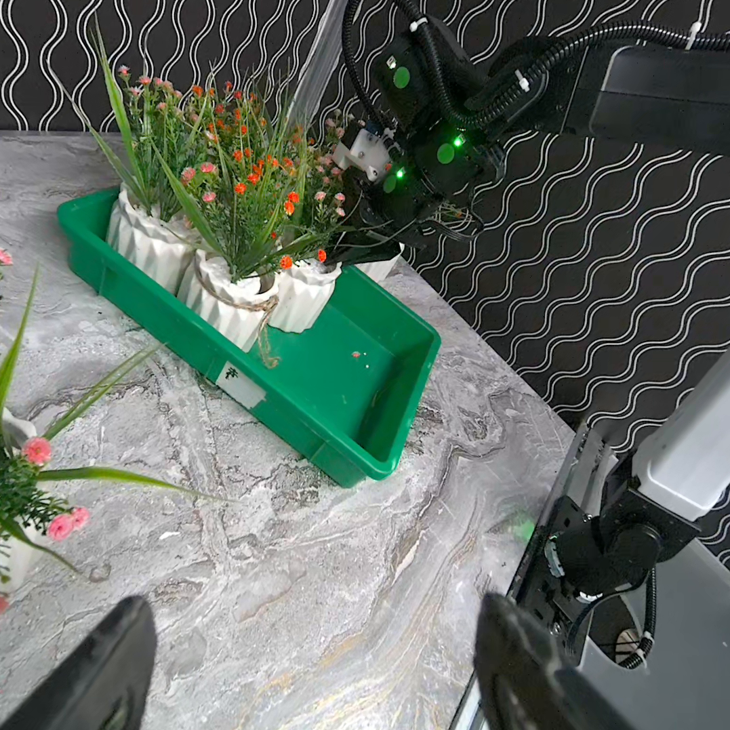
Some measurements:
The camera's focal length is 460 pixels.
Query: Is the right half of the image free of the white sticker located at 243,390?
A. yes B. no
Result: A
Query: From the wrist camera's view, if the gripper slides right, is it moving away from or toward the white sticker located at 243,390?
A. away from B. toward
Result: A
